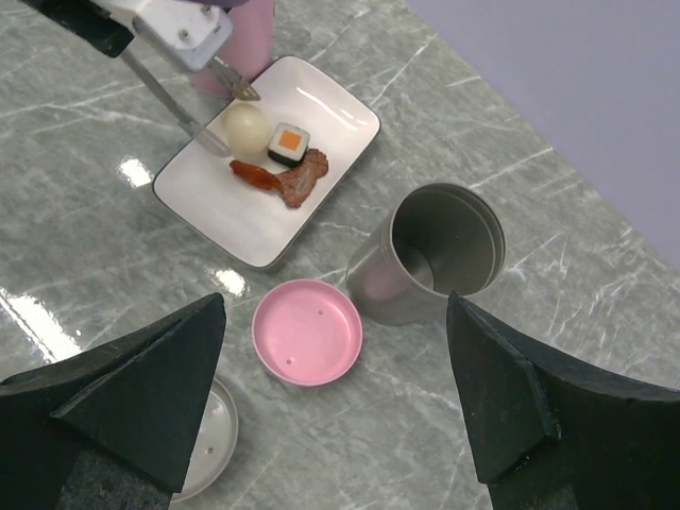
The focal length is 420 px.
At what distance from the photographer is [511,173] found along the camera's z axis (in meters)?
0.577

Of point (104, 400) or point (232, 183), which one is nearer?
point (104, 400)

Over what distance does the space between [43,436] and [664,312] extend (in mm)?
701

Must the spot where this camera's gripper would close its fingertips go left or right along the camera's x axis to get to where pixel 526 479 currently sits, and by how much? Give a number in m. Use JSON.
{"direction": "right", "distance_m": 0.041}

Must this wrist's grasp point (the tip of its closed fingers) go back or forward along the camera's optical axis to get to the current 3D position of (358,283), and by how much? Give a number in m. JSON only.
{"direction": "forward", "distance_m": 0.287}

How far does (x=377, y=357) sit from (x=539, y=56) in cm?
44.3

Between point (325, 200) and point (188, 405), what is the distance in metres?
0.399

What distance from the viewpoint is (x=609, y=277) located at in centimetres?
56.3

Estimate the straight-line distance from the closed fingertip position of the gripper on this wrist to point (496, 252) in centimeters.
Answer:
25.7

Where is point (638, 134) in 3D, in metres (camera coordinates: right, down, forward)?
(0.366, -0.149, 0.521)

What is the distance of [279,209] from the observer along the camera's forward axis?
472 mm

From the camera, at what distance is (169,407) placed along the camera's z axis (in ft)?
0.342

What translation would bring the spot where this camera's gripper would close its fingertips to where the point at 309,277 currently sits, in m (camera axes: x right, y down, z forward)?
(-0.037, 0.010, 0.319)

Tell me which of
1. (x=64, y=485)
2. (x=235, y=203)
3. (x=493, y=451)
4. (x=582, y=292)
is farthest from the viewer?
(x=582, y=292)

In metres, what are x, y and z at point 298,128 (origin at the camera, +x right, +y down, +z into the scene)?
(-0.058, -0.144, 0.484)

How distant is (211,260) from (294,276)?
9.1cm

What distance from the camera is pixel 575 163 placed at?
60.4 cm

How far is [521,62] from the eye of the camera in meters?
0.568

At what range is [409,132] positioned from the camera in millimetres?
558

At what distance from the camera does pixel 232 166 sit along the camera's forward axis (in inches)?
18.17

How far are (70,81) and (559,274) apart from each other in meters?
0.641

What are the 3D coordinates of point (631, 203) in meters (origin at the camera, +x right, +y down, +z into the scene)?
(0.400, -0.069, 0.583)

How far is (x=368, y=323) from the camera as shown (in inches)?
18.43

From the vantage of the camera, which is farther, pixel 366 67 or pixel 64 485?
pixel 366 67

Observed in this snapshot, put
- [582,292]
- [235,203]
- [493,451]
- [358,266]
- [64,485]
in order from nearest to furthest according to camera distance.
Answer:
[64,485] → [493,451] → [358,266] → [235,203] → [582,292]

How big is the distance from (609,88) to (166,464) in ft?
1.994
